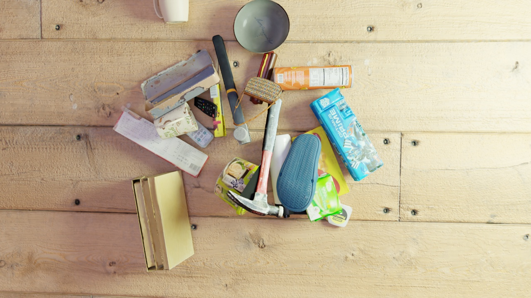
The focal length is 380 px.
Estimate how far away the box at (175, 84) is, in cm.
103.8
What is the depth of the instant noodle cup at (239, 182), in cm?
102.4
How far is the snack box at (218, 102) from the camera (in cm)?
105.4
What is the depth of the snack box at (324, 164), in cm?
105.6
